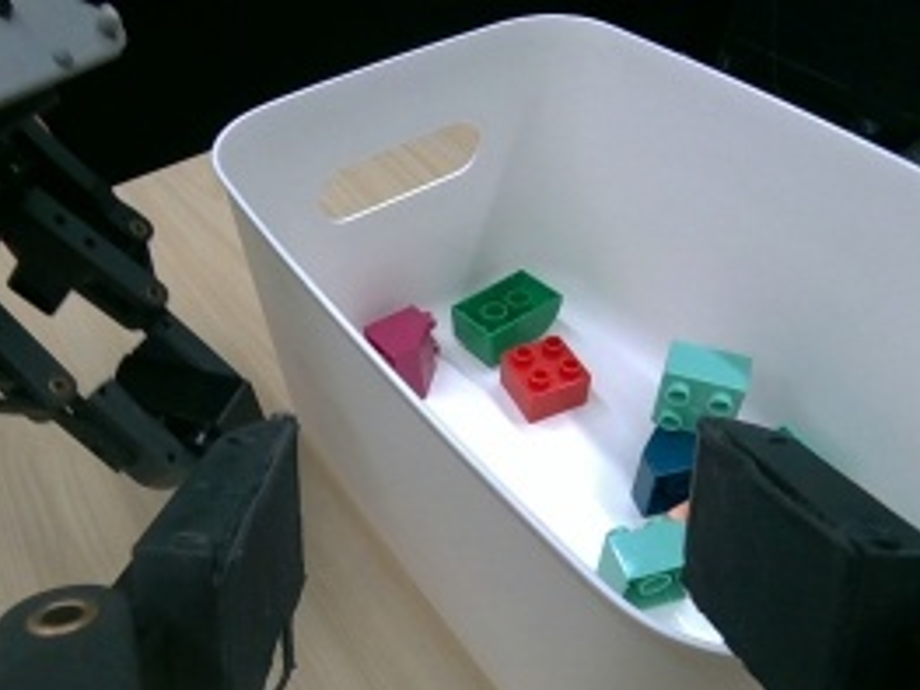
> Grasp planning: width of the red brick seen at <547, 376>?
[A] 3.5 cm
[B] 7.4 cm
[A] 3.5 cm
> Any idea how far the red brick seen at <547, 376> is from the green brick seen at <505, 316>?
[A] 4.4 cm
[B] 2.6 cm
[A] 4.4 cm
